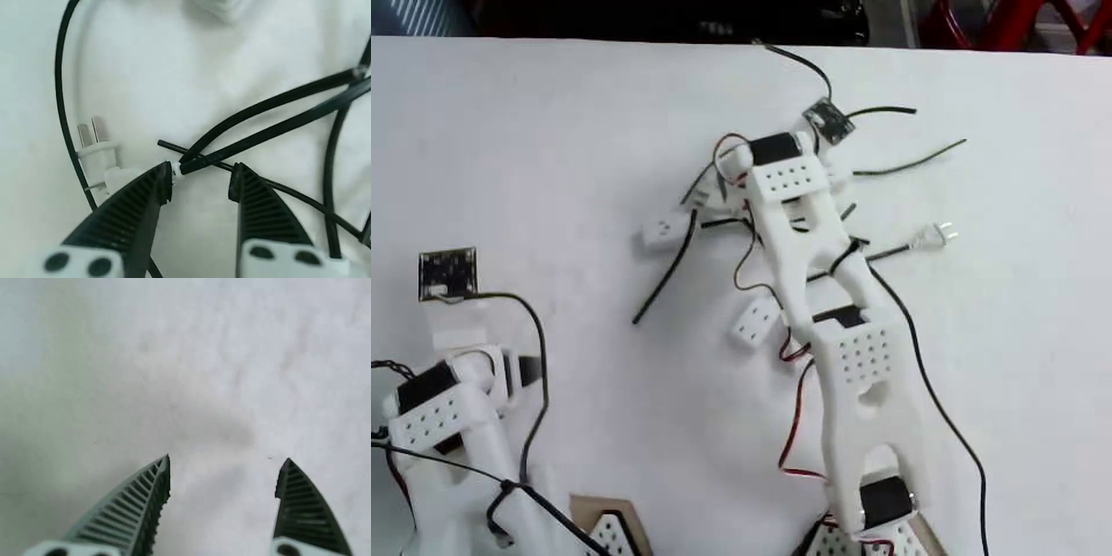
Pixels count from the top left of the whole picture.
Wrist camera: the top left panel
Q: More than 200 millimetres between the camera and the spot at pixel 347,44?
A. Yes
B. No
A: B
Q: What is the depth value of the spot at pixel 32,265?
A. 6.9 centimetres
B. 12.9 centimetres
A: A
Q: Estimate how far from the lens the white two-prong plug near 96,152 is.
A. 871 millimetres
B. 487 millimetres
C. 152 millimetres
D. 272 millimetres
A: C
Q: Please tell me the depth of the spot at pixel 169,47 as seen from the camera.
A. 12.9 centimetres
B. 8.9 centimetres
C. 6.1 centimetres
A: A
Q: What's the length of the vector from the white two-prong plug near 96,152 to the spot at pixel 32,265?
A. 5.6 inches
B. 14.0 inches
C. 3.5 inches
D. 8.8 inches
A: C
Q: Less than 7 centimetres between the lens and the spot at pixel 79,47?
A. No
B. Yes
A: A
